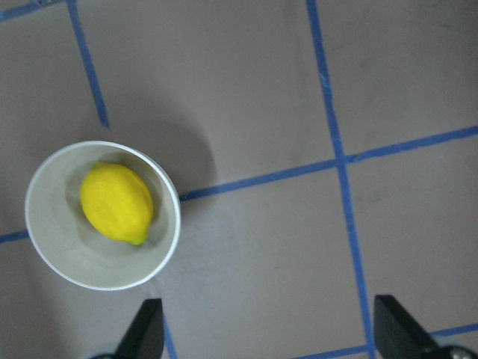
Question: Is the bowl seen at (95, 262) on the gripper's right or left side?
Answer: Left.

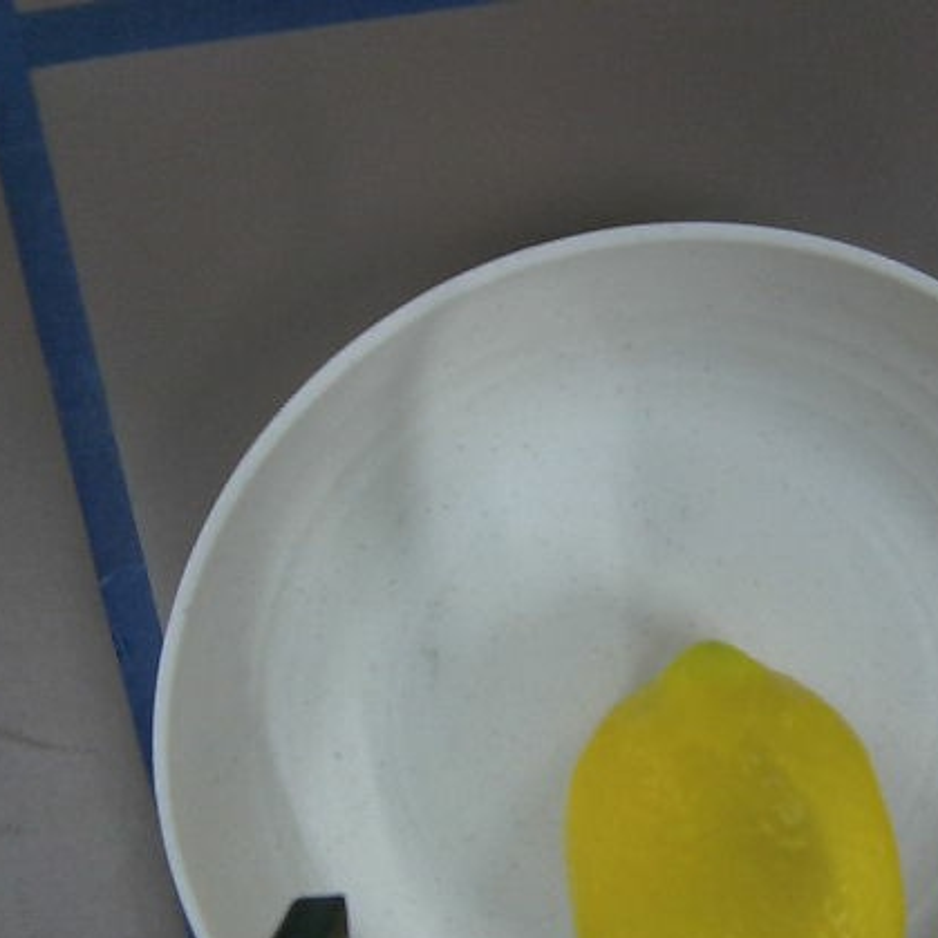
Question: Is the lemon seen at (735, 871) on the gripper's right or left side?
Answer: Right.

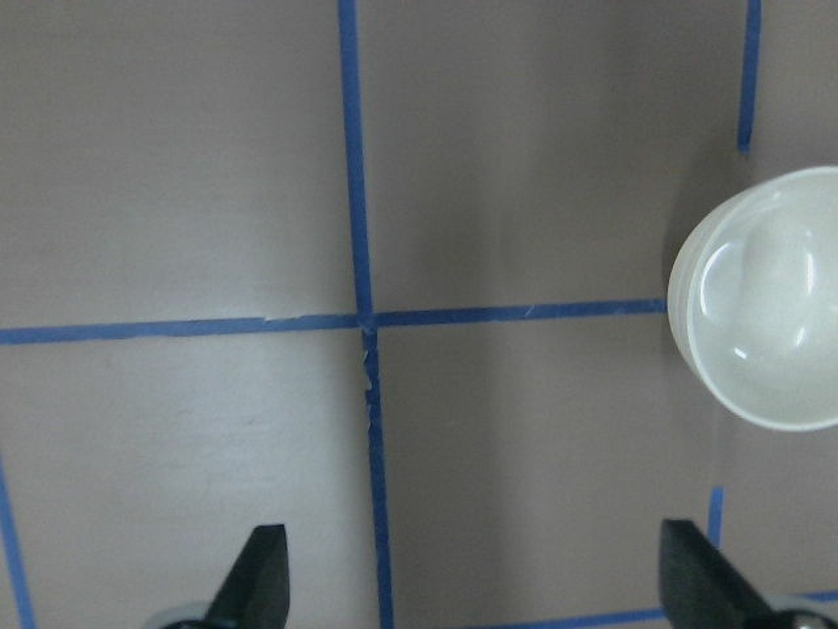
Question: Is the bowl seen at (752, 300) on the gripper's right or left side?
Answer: Right.

